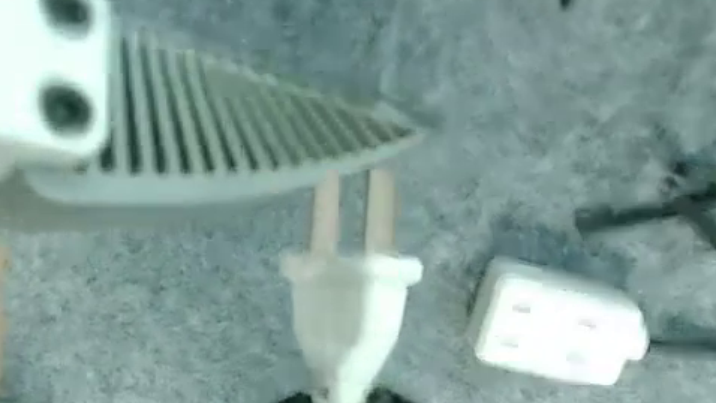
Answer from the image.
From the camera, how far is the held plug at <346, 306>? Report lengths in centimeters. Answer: The camera is 12.9 centimeters from the held plug at <346, 306>.
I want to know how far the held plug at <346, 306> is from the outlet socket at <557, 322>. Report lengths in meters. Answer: Roughly 0.098 meters.
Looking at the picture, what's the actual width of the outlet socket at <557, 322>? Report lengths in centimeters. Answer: Best guess: 3.3 centimeters.
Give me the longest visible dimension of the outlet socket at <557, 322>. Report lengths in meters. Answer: close to 0.056 meters
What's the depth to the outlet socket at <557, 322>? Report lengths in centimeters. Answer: 20.7 centimeters from the camera.
